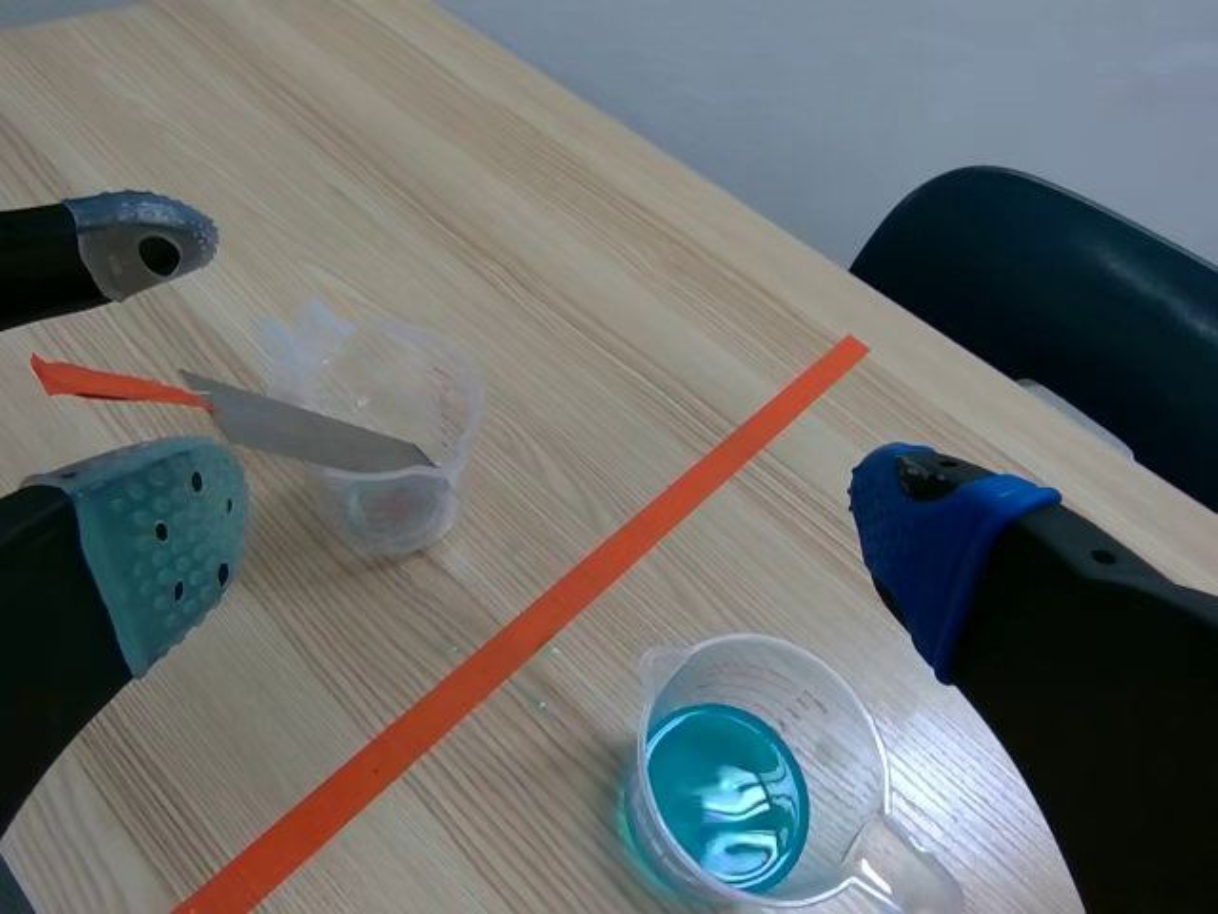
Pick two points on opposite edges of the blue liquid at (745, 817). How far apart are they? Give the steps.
True size ≈ 7.4 cm
Endpoints: (681, 711), (781, 877)
Size in pixels = sqrt((781 - 681)^2 + (877 - 711)^2) = 194 px
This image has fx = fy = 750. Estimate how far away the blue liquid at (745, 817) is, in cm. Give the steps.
Distance = focal length * true size / size in pixels = 750 * 7.4 / 194 = 28.6 cm
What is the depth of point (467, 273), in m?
0.522
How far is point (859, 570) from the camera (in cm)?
42.1
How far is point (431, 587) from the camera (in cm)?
37.6
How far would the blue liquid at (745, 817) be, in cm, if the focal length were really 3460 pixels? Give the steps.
Distance = focal length * true size / size in pixels = 3460 * 7.4 / 194 = 132.0 cm
